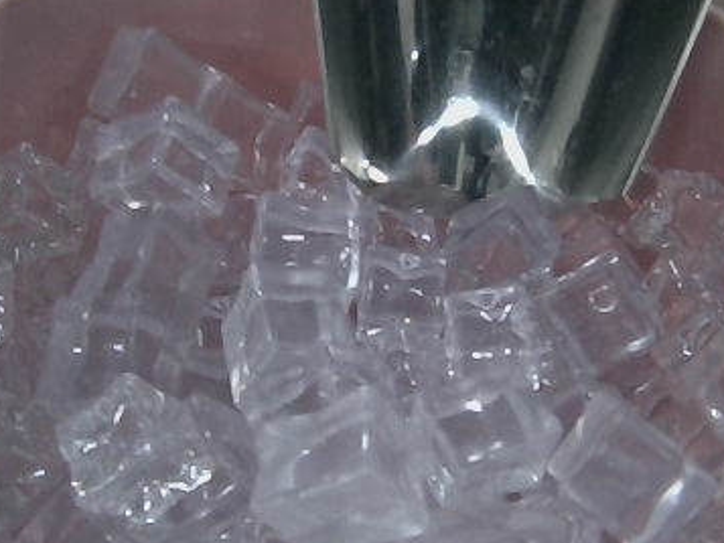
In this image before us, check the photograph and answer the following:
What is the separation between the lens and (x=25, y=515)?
159mm

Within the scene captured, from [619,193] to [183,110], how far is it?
105 millimetres

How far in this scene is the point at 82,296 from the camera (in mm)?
195

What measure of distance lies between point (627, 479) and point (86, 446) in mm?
103

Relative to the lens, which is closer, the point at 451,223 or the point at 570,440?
the point at 570,440

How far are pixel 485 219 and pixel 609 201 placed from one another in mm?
32

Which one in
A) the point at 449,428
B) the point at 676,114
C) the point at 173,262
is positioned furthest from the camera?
the point at 676,114

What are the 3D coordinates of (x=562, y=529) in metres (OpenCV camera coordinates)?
(0.037, 0.047, 0.171)

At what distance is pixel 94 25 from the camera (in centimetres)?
21.8

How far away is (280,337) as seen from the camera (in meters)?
0.194

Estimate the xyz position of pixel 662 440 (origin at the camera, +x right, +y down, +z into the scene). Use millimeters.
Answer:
(59, 34, 185)

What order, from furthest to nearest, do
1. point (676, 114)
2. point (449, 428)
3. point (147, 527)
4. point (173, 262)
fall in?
point (676, 114) → point (173, 262) → point (449, 428) → point (147, 527)

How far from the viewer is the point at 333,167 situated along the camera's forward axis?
8.88 inches

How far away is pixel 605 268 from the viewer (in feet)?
0.732

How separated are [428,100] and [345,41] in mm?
23

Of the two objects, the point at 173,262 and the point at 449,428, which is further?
the point at 173,262

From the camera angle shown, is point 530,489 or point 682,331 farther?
point 682,331

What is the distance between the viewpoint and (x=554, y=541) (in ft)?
0.550

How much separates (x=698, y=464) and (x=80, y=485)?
119 mm

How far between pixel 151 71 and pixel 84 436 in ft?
0.310

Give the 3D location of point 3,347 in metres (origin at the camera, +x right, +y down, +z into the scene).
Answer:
(-0.069, 0.015, 0.180)

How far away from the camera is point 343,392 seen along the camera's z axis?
17.8cm

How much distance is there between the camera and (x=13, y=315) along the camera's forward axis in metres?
0.184
